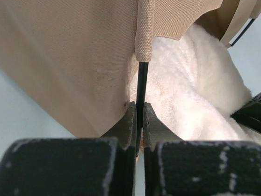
Input: In this image, is the fabric sleeve @ 145,18 less than 40 millimetres from the tips of the fingers?
Options: No | Yes
Output: No
Input: What lateral offset do the fingertips have to make up to be aligned with the thin black pole @ 141,81?
Output: 1 millimetre right
